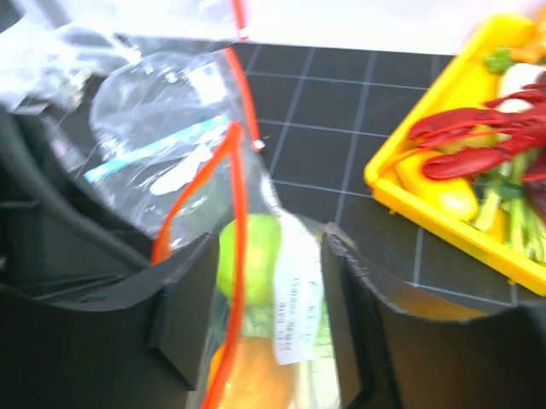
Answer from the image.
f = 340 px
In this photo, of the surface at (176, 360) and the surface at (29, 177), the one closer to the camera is the surface at (176, 360).
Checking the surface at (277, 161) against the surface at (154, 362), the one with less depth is the surface at (154, 362).
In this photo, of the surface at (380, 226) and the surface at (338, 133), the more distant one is the surface at (338, 133).
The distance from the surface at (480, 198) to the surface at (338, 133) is 8.4 inches.
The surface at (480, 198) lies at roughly 15.7 inches from the camera.
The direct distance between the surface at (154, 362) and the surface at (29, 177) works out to 3.5 inches.
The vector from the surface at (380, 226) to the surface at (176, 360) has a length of 14.7 inches.
